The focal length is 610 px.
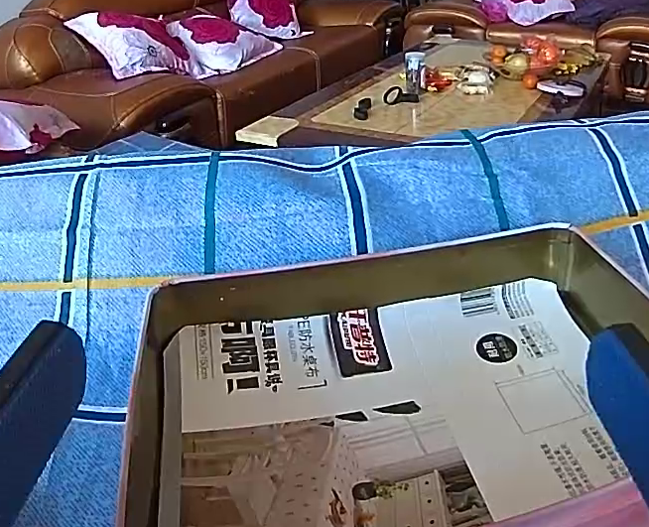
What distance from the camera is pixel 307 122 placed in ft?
5.026

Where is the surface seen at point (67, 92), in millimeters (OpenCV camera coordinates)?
(-867, -544, 1861)

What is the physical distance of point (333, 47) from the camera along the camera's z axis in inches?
106.83

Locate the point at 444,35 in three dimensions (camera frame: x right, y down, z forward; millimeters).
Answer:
(620, -1158, 2932)

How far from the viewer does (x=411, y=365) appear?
0.885ft

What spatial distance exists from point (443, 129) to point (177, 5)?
1.720m

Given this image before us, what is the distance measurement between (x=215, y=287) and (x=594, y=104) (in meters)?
1.811

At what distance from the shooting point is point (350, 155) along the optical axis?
35.2 cm

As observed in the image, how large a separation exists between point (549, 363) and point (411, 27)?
10.451ft

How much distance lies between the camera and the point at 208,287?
265 mm

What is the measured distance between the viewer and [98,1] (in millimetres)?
2278

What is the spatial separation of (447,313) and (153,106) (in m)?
1.761

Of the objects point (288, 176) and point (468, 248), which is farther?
point (288, 176)

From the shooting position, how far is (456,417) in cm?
24.2

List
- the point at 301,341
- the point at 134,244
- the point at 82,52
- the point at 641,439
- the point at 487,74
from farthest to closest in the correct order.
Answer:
the point at 82,52, the point at 487,74, the point at 134,244, the point at 301,341, the point at 641,439

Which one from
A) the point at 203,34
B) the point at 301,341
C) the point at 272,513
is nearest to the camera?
the point at 272,513

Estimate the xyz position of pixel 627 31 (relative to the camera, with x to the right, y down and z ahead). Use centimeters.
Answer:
(152.4, -110.1, 260.8)

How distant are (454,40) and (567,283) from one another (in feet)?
8.806

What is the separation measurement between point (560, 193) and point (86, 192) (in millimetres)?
266

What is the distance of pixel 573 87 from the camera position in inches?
65.90

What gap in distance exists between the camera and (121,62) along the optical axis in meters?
2.015

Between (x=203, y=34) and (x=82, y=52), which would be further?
(x=203, y=34)

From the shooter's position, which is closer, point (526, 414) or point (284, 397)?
point (526, 414)
